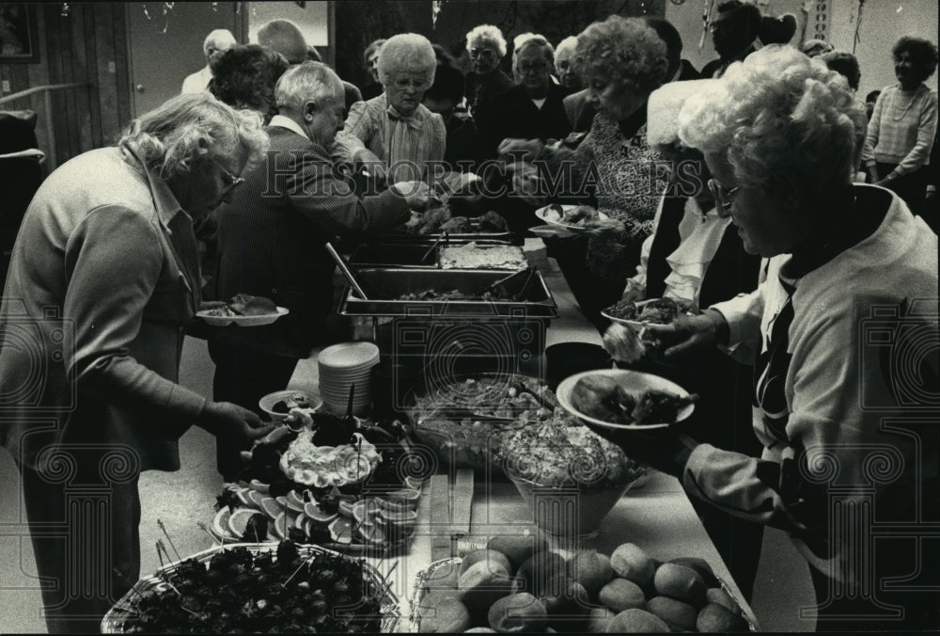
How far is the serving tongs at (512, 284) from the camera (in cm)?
203.5
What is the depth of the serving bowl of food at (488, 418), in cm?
153.1
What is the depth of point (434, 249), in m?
2.635
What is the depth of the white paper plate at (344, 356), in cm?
181.2
